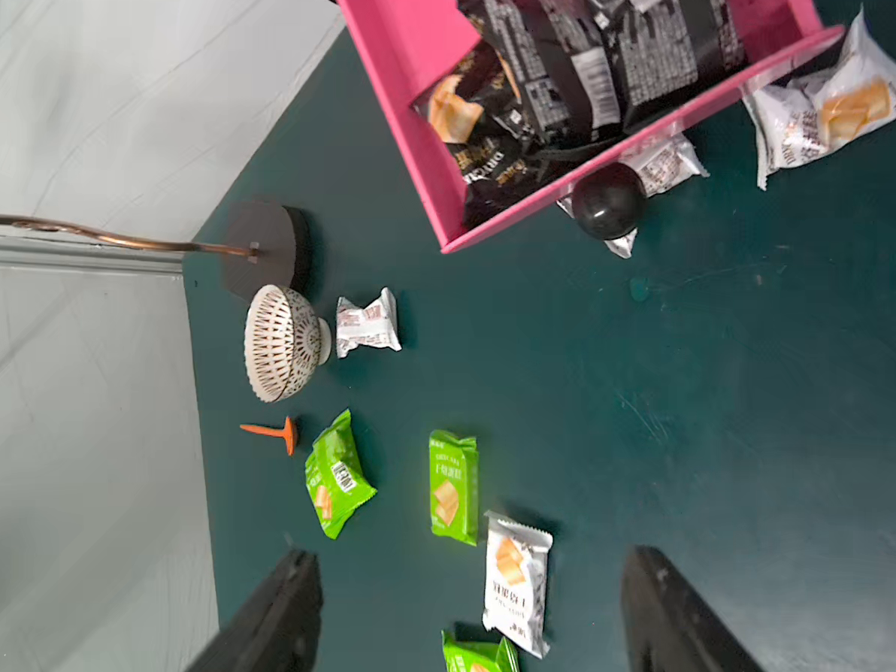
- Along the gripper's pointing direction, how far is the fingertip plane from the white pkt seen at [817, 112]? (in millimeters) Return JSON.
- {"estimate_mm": 180}
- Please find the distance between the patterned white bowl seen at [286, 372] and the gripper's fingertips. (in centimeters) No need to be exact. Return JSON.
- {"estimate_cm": 44}
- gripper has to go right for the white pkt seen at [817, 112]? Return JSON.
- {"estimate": true}
